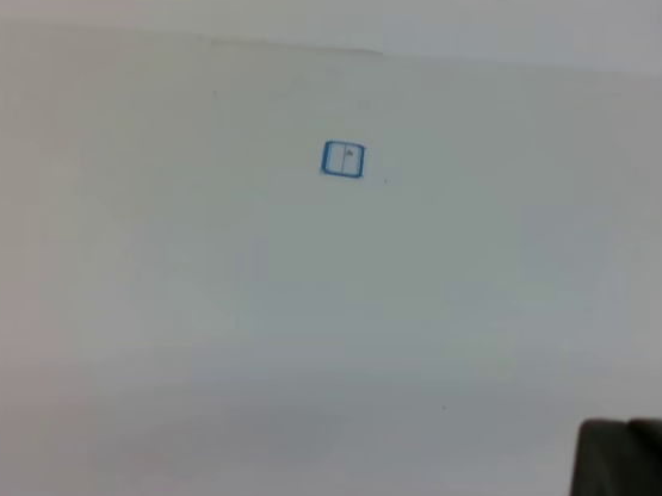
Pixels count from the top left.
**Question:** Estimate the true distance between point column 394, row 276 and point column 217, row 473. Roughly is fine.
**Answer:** 15 cm

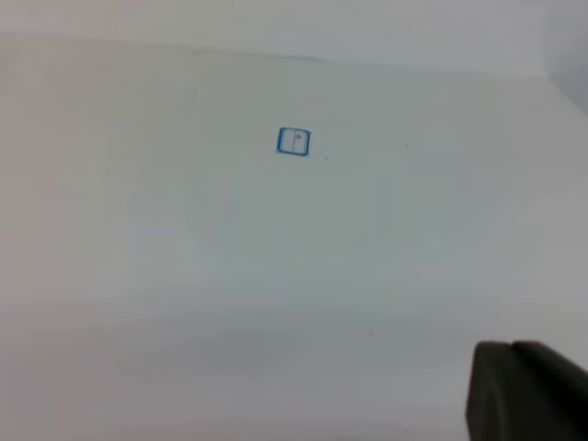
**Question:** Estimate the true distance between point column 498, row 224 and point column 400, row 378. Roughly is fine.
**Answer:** 18 cm

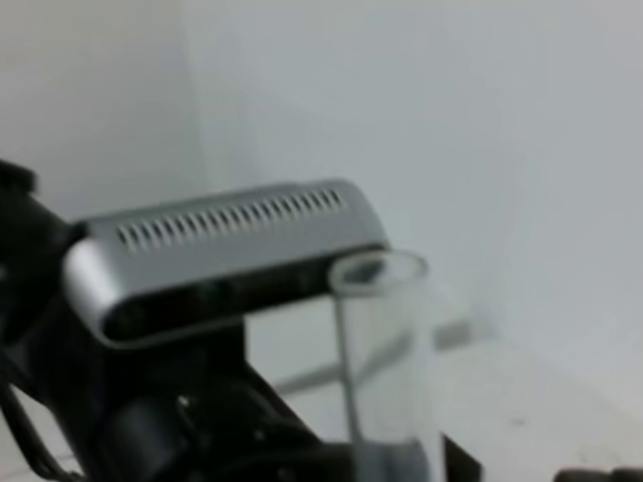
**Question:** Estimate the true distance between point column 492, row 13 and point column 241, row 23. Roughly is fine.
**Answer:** 55 cm

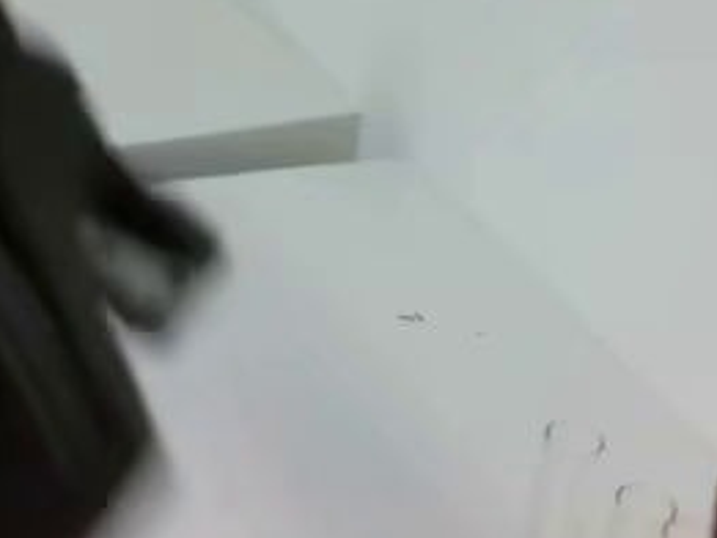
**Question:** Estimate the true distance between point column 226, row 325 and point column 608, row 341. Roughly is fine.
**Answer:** 17 cm

